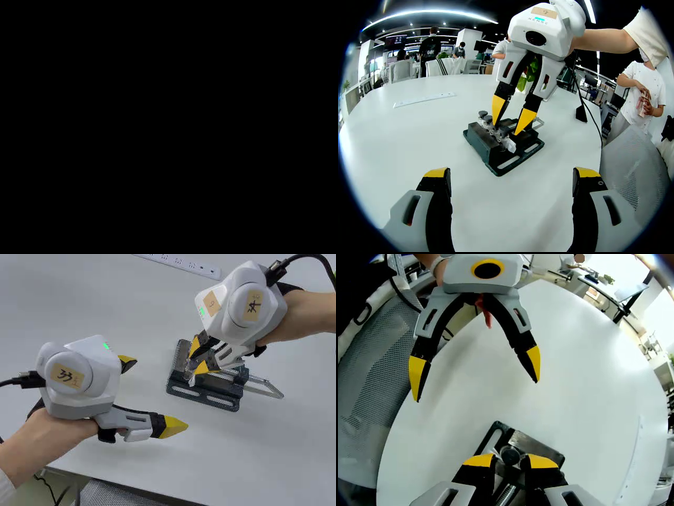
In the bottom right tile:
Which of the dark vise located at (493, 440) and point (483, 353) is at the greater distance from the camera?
point (483, 353)
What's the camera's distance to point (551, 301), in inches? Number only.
14.1
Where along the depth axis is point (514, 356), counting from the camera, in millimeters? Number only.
242
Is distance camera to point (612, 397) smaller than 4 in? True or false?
False.
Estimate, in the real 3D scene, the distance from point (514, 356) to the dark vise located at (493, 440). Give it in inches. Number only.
6.2
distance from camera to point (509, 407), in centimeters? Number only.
20.1
